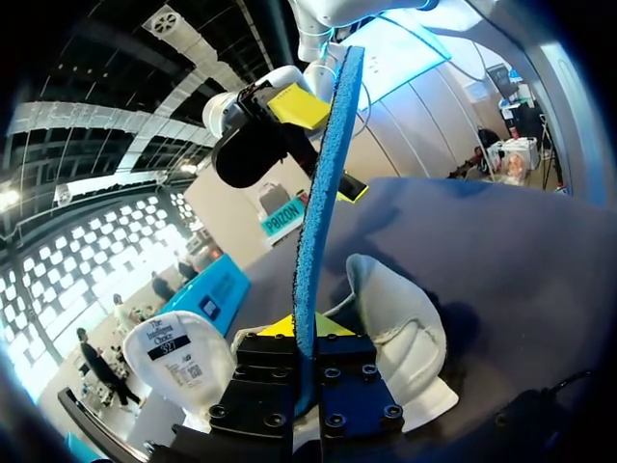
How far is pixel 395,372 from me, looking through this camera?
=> 75 mm
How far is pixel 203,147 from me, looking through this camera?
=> 5702 mm
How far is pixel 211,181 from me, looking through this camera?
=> 2338 mm
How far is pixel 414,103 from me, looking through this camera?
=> 1640 mm
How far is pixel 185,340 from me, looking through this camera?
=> 111 mm
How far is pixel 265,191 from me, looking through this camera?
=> 1835 mm
